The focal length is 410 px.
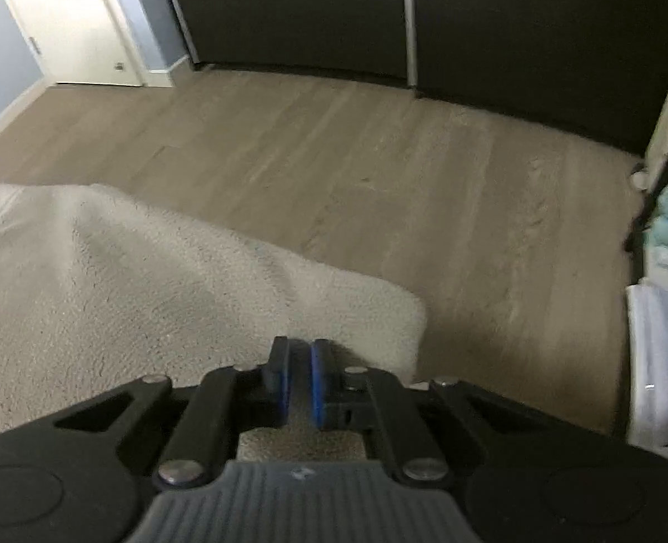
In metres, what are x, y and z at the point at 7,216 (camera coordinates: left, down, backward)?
(0.193, -0.030, -0.188)

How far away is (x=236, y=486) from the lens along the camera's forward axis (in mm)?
54

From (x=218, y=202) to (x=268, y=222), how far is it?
0.142 meters

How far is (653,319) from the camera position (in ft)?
1.825

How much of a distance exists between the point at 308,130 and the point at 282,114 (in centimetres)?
11.2

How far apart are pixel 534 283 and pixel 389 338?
66.3 centimetres

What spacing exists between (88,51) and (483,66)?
4.613 ft

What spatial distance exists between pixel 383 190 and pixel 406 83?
373 mm

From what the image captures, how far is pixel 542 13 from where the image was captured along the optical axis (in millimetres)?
672

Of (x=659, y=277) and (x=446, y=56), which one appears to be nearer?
(x=659, y=277)

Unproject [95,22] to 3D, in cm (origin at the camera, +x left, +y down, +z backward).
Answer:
(82.6, -86.9, -108.0)

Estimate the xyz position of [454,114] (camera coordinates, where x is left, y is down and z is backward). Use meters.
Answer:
(-0.315, -0.399, -0.979)

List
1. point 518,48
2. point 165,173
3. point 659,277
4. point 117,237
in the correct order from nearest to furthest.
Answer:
point 117,237 < point 659,277 < point 518,48 < point 165,173

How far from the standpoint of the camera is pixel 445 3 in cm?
75.9

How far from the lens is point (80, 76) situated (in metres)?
1.386

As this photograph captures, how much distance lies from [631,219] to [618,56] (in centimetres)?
36.0

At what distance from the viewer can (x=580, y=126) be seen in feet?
2.824

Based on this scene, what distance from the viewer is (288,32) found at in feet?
3.275

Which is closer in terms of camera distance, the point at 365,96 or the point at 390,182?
the point at 390,182

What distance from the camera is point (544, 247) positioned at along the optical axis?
74.2 cm

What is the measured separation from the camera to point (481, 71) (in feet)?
2.862

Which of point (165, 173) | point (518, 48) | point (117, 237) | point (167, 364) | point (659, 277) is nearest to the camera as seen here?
point (167, 364)

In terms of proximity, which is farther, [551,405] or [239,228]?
[239,228]
